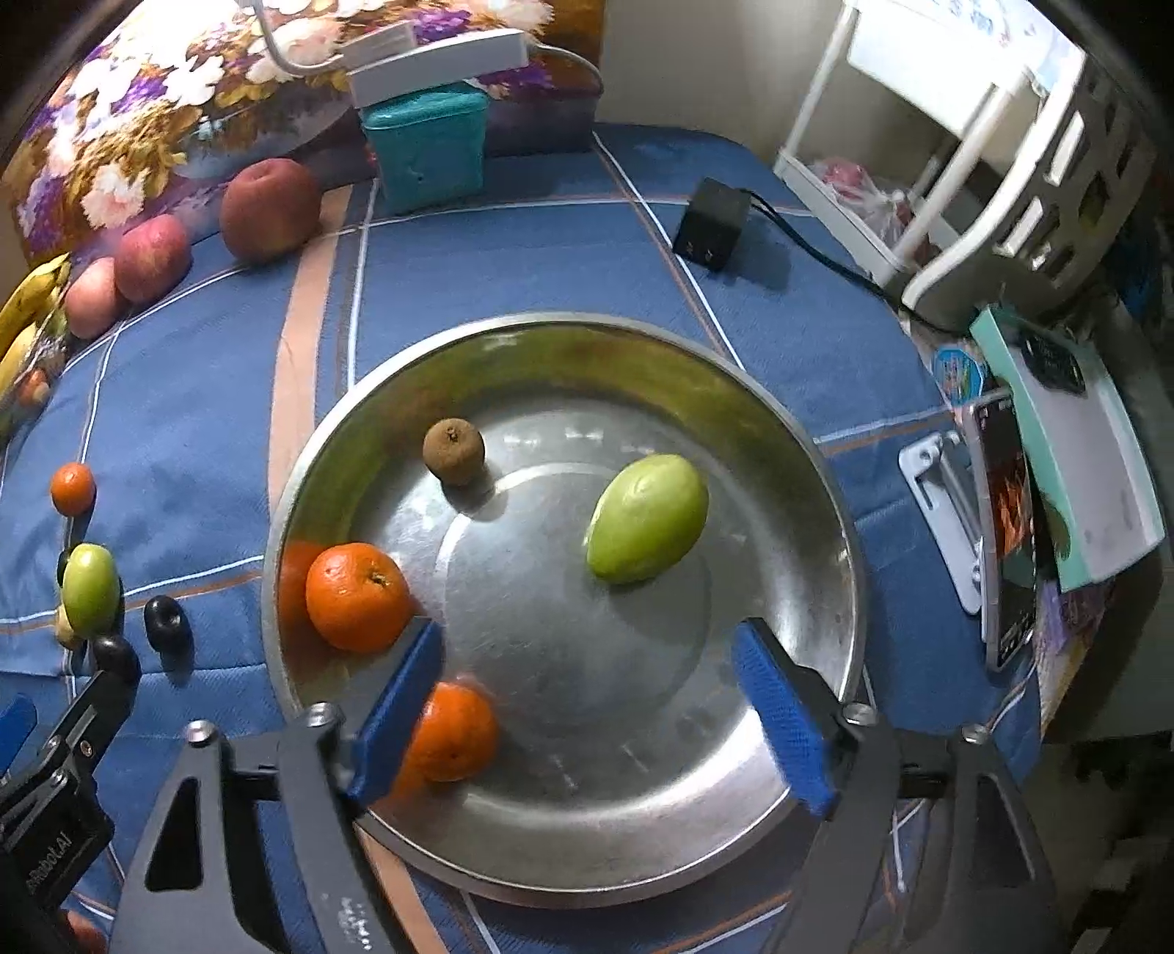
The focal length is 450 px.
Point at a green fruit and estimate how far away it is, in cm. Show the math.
Position in the image: (647, 517)
Opposite edges: (592, 574), (697, 469)
Size in the image = √((697 - 592)² + (574 - 469)²) = 148 px
Actual size ≈ 5.6 cm
Distance = focal length × actual size / size in the image = 450 × 5.6 / 148 = 17.0 cm
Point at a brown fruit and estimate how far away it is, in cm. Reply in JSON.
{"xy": [454, 450], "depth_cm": 17.2}
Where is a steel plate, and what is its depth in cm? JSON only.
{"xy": [822, 470], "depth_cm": 17.6}
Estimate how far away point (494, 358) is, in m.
0.187
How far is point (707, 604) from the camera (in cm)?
18.3
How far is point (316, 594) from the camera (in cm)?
13.3
